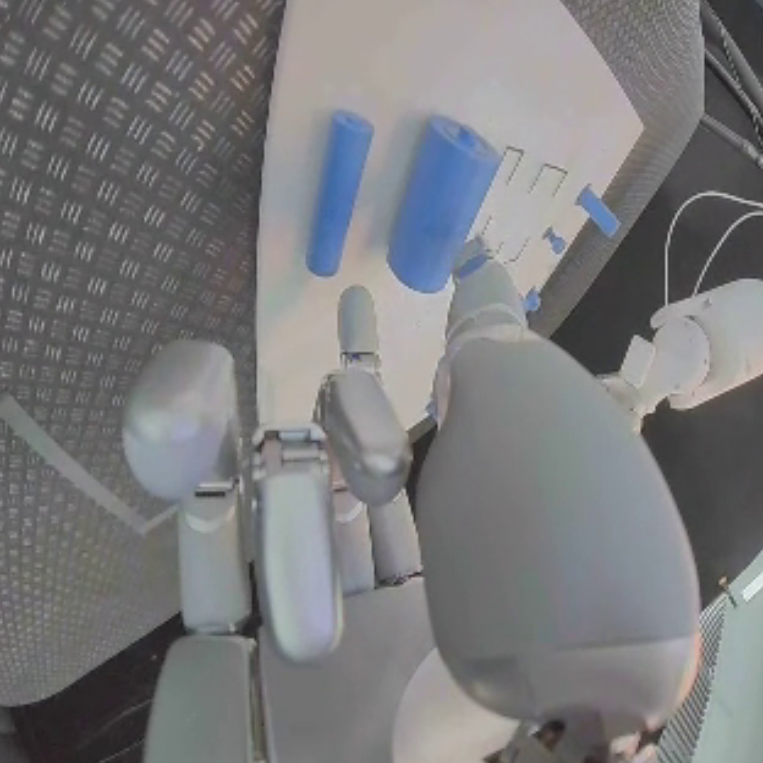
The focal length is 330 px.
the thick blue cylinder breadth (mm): 33
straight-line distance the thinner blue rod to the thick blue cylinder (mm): 45
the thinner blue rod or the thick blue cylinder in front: thinner blue rod
